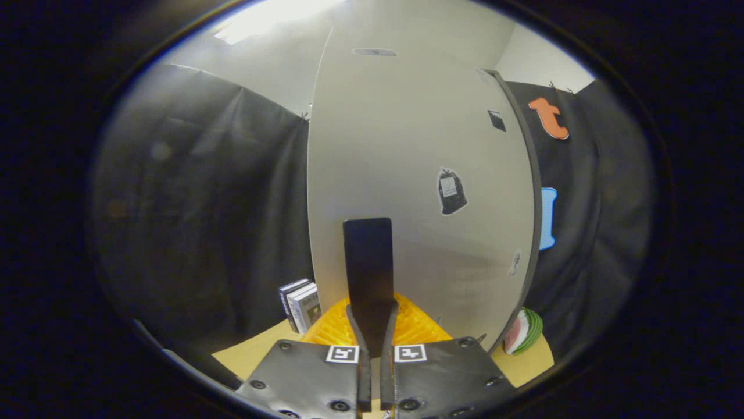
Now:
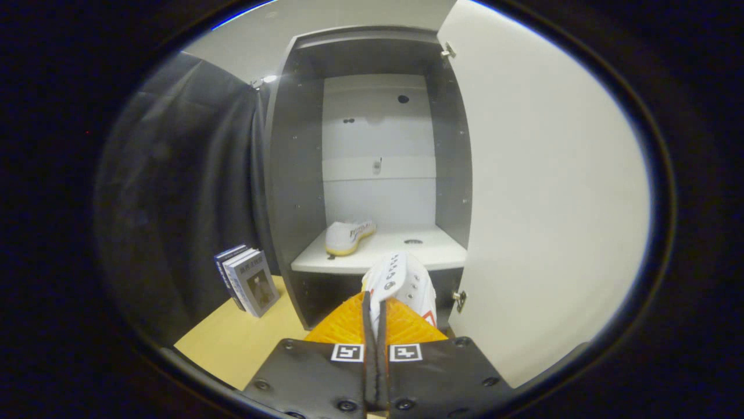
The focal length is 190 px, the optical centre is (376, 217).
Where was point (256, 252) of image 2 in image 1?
[315, 287]
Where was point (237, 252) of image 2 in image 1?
[300, 286]
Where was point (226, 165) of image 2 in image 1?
[288, 202]
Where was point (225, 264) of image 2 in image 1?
[289, 296]
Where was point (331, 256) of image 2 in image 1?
hidden
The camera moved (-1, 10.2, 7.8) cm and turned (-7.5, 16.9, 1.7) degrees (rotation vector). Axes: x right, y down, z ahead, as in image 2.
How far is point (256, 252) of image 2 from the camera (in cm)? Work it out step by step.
Same point in image 1: (315, 287)
Lens distortion: too large to triangulate
Depth by eye ≈ 52.7 cm
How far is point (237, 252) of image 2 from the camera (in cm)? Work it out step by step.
Same point in image 1: (300, 286)
Lens distortion: too large to triangulate
Depth by eye ≈ 49.6 cm
